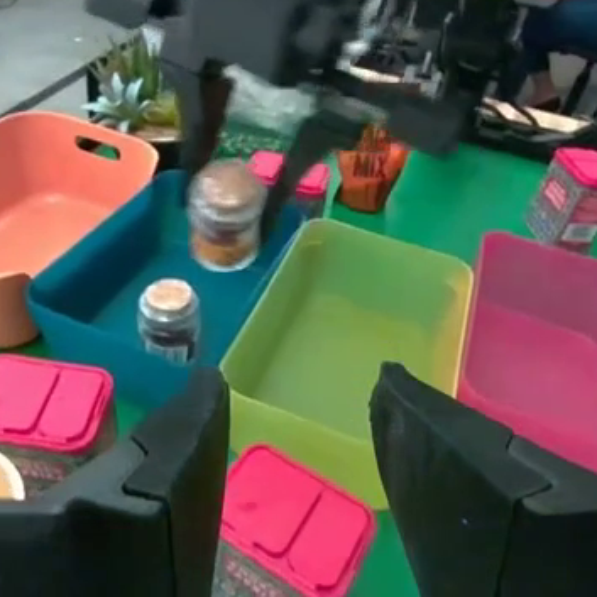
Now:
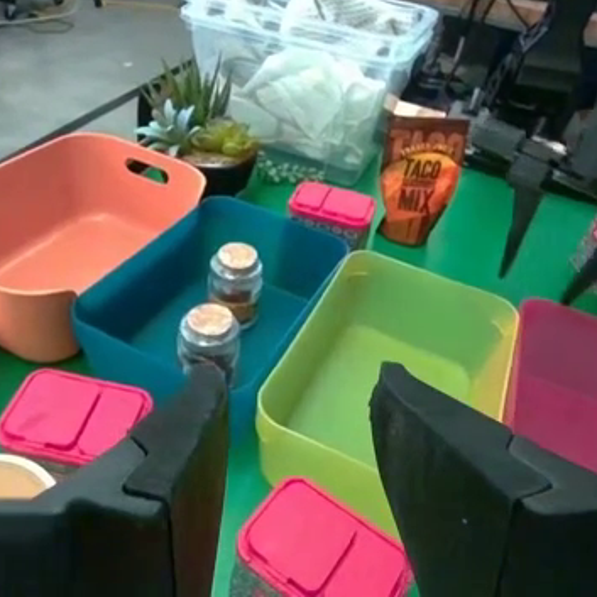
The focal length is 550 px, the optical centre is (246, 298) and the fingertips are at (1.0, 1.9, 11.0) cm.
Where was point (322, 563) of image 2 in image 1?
[286, 525]
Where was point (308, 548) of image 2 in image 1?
[273, 512]
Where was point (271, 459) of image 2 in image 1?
[235, 428]
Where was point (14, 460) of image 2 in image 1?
out of view
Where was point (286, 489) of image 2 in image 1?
[250, 457]
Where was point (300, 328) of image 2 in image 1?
[259, 299]
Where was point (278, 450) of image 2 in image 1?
[241, 420]
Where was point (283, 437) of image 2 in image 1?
[246, 406]
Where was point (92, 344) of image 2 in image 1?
[50, 327]
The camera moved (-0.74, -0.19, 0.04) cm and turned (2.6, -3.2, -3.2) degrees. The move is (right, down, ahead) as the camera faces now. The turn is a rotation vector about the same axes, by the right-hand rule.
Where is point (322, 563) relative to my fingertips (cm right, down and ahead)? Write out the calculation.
Same point in image 1: (286, 525)
Lens distortion: small
Corrected for the turn = (286, 525) rotated by (-2.6, 3.2, 3.2) degrees = (304, 559)
Disparity in x = 304 − 322 = -18 px
Pixels from centre = 304 − 246 = 58 px
Depth = (focal length × move right − pixels from centre × move ahead) / disparity = (550 × (-0.74) − 58 × 0.04) / (-18) = (-407 − 2.32) / (-18) = -409.32 / (-18) = 22.7 cm
Right of the camera = (x − centre x) × depth / focal length = (322 − 246) × 22.7 / 550 = 3.1 cm
Down from the camera = (y − centre y) × depth / focal length = (563 − 298) × 22.7 / 550 = 10.9 cm
From the fingertips = (right, down, depth) − fingertips = (3.1, 10.9, 22.7) − (1.0, 1.9, 11.0) = (2.1, 9.0, 11.7) cm
Between the fingers? no
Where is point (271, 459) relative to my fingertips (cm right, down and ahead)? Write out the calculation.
Same point in image 1: (235, 428)
Lens distortion: small
Corrected for the turn = (235, 428) rotated by (-2.6, 3.2, 3.2) degrees = (258, 455)
Disparity in x = 258 − 271 = -13 px
Pixels from centre = 258 − 246 = 12 px
Depth = (focal length × move right − pixels from centre × move ahead) / disparity = (550 × (-0.74) − 12 × 0.04) / (-13) = (-407 − 0.48) / (-13) = -407.48 / (-13) = 31.3 cm
Right of the camera = (x − centre x) × depth / focal length = (271 − 246) × 31.3 / 550 = 1.4 cm
Down from the camera = (y − centre y) × depth / focal length = (459 − 298) × 31.3 / 550 = 9.2 cm
From the fingertips = (right, down, depth) − fingertips = (1.4, 9.2, 31.3) − (1.0, 1.9, 11.0) = (0.4, 7.3, 20.3) cm
Between the fingers? no
